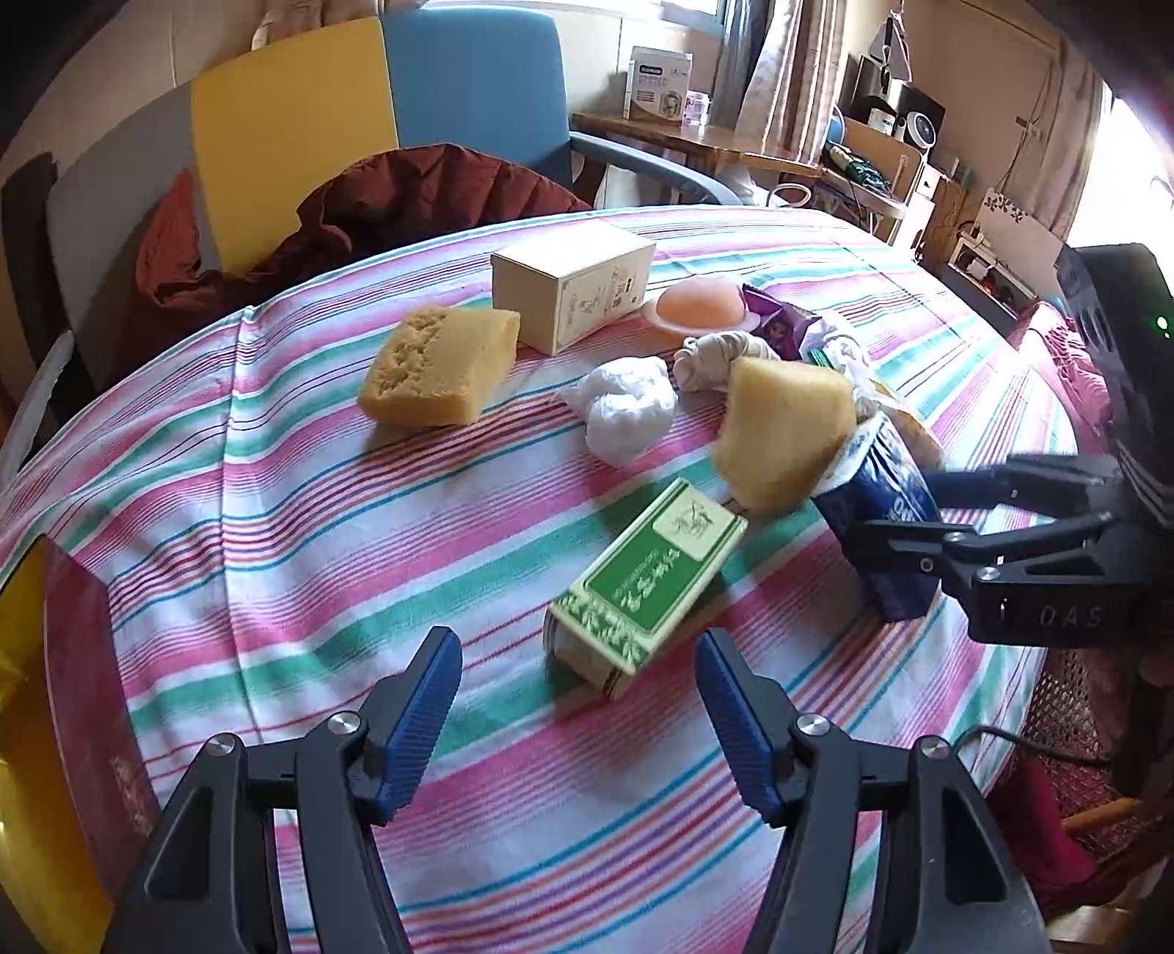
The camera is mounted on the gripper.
From the camera, how far is the green box?
=> 5.2 inches.
Tell me how wide the green box is.
=> Looks like 1.2 inches.
Tell me how far it is between the yellow sponge at x=784, y=434 and the striped tablecloth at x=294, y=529.
=> About 8.1 inches apart.
Need to know the nearer one: the cream carton or the striped tablecloth.
=> Pretty sure it's the striped tablecloth.
